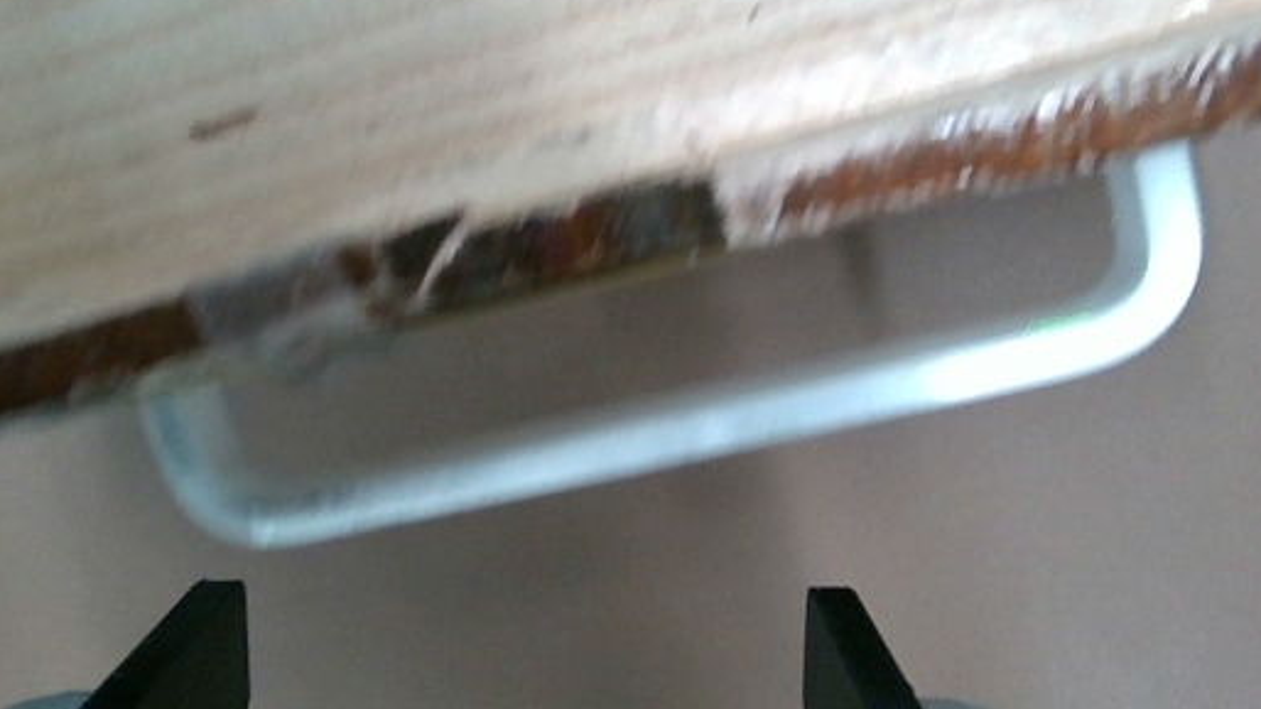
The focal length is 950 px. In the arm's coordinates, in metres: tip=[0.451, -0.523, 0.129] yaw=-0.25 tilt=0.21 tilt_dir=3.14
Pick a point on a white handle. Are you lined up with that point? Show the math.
White handle: pixel (246, 506)
Where the gripper would land: (645, 385)
Offset right in the picture ≈ -0.051 m
Offset up in the picture ≈ 0.017 m, after correcting for the viewing angle (in raw pixels, the point is below the landing spot)
Picture right, in the arm's axes = (cos(yaw), sin(yaw)) = (cos(-0.25), sin(-0.25)) = (0.969, -0.247)
Picture up, in the arm's axes = (-sin(yaw), cos(yaw)) = (0.247, 0.969)
Move = offset right × picture right + offset up × picture up = -0.051 × (0.969, -0.247) + 0.017 × (0.247, 0.969) = (-0.045, 0.029) m
Target = tip + move = (0.451, -0.523) + (-0.045, 0.029) = (0.406, -0.494) m
Distance to move = √((-0.045)² + 0.029²) = 0.054 m
Lined up (within 0.02 m)? 0.054 ≥ 0.02, so no
